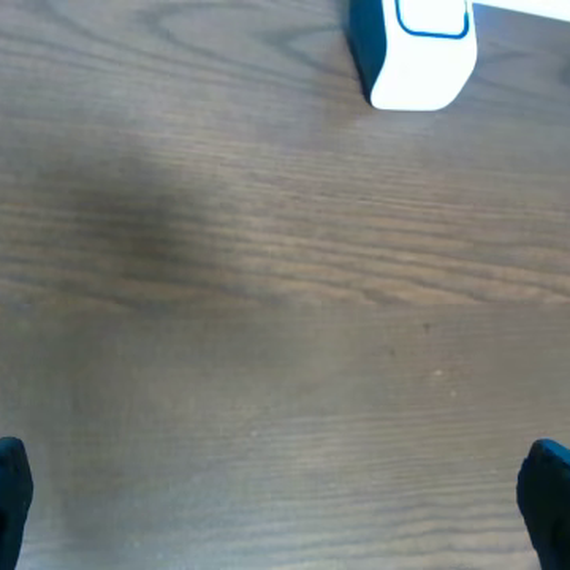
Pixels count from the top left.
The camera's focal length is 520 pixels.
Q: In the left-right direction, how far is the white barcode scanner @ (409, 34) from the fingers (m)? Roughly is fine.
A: right 0.11m
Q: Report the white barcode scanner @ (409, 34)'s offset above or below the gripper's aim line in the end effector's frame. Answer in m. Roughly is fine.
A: up 0.07m
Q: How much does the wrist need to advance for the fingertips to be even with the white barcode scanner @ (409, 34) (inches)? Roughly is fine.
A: 15in
